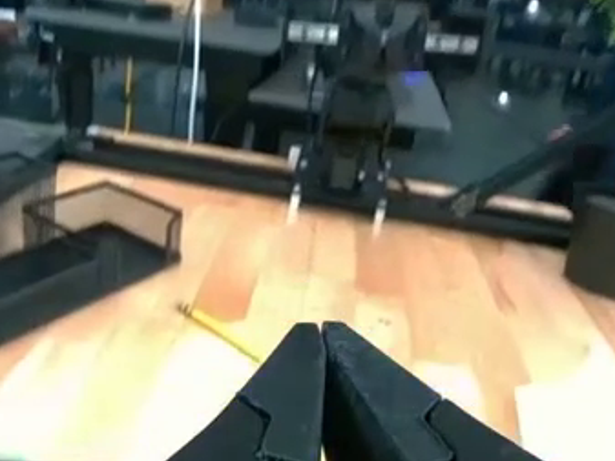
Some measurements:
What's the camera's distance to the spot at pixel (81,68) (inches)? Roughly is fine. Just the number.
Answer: 43
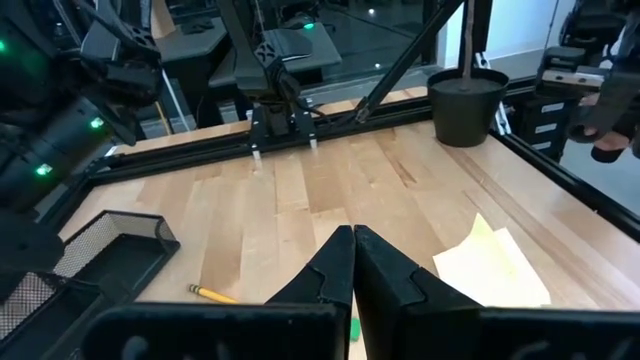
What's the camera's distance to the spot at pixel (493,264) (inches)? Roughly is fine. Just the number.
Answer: 11
